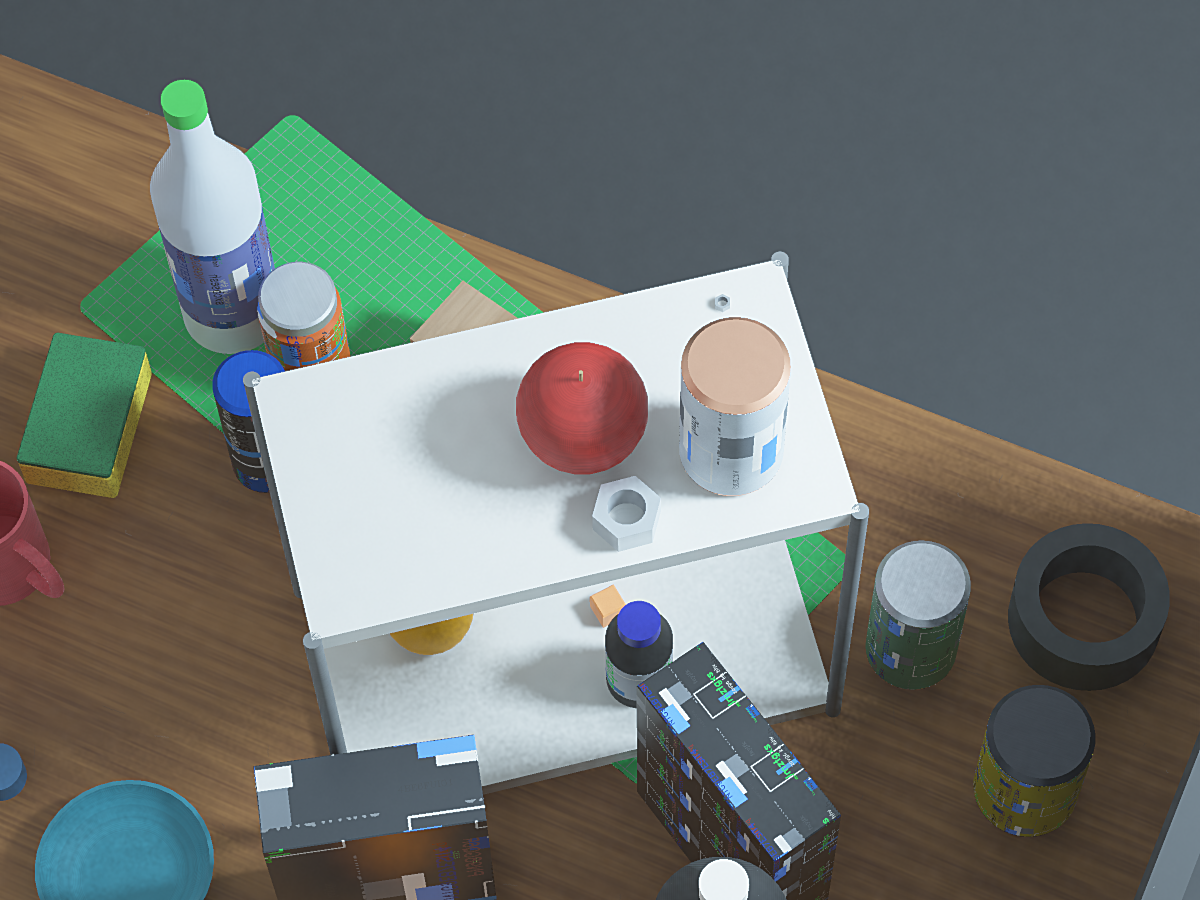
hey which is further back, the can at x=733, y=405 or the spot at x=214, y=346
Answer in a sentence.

Depth comparison of the can at x=733, y=405 and the spot at x=214, y=346: the farther is the spot at x=214, y=346.

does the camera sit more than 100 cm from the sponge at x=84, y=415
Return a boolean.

true

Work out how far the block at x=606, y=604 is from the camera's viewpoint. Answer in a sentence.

The distance between the lens and the block at x=606, y=604 is 236 cm.

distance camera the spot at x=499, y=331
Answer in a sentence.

Seen from the camera, the spot at x=499, y=331 lies at a depth of 212 cm.

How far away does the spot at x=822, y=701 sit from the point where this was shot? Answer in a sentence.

The camera is separated from the spot at x=822, y=701 by 235 cm.

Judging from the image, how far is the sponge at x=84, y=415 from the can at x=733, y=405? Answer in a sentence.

The vector from the sponge at x=84, y=415 to the can at x=733, y=405 has a length of 66 cm.

